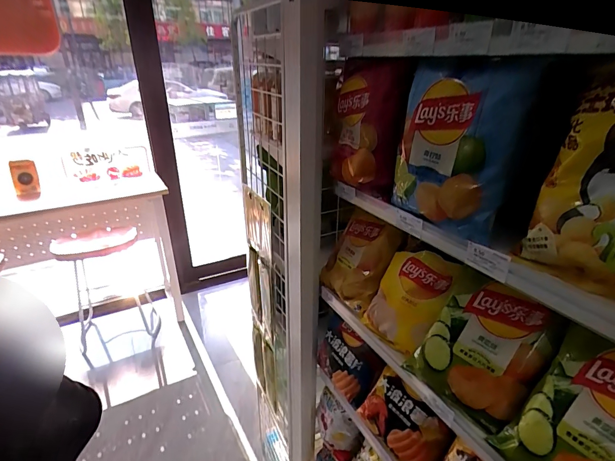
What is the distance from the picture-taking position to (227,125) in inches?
96.45

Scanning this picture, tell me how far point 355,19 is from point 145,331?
2451 millimetres

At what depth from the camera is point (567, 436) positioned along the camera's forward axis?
0.371 meters

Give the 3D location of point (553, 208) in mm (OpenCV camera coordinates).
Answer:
(238, -21, 353)

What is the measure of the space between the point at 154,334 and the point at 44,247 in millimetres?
844

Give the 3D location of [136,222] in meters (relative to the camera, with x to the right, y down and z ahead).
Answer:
(-1.050, -0.047, 2.241)

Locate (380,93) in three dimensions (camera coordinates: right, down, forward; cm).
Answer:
(9.7, -18.3, 48.8)

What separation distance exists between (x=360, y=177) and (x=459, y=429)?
1.221 feet

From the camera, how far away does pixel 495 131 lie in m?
0.374

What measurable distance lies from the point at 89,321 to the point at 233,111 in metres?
1.623

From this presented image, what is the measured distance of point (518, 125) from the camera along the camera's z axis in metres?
0.366

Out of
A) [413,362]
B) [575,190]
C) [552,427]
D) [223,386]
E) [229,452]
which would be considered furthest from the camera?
[223,386]

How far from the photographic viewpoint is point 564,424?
0.375m

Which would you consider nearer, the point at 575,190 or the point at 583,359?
the point at 575,190

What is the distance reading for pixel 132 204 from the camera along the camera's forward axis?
7.056 ft

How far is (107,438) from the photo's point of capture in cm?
164.2

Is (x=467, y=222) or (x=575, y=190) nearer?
(x=575, y=190)

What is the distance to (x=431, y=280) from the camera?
552 millimetres

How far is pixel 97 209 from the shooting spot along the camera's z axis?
83.03 inches

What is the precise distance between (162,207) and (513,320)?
2.009 meters

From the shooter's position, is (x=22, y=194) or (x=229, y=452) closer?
(x=229, y=452)

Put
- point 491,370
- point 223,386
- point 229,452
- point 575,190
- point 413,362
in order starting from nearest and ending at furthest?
1. point 575,190
2. point 491,370
3. point 413,362
4. point 229,452
5. point 223,386

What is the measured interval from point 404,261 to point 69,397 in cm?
46.4
